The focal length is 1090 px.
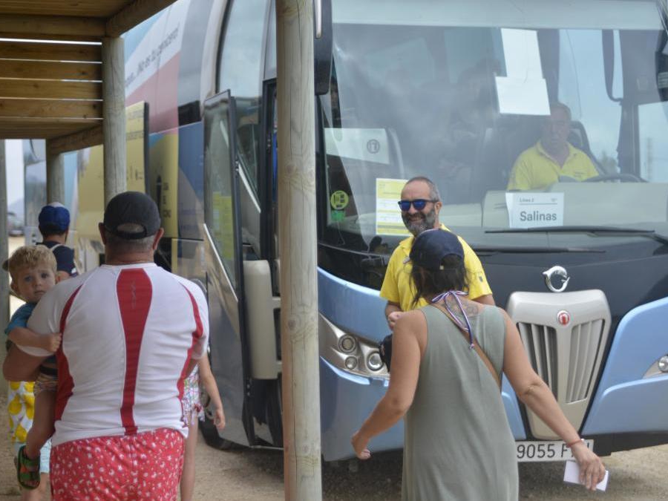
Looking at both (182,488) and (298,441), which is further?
(182,488)

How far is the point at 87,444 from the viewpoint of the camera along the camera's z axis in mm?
3333

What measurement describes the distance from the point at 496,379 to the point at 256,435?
150 inches

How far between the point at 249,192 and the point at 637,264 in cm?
247

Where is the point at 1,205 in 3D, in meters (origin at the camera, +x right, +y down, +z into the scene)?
(-3.39, -0.46, 11.09)

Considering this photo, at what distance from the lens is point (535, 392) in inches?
146

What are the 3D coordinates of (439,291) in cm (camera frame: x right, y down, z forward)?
(35, 14, 367)

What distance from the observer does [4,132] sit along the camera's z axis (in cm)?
909

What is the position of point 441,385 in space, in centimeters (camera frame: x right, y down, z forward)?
(35, 44, 357)

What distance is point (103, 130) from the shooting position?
23.1ft

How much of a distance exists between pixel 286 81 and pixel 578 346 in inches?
118

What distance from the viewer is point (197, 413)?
5976mm

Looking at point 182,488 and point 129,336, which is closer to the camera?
point 129,336

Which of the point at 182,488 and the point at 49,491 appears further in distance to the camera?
the point at 49,491

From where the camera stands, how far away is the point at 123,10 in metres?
6.42

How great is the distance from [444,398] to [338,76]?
11.1ft

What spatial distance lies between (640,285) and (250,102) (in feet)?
8.94

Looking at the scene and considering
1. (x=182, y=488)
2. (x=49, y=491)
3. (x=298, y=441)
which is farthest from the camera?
(x=49, y=491)

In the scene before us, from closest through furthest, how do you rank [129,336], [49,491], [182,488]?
[129,336] < [182,488] < [49,491]

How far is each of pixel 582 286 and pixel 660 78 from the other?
157 cm

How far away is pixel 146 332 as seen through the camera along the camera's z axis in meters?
3.36

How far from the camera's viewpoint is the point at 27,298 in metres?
4.33

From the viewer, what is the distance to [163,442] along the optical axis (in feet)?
11.2
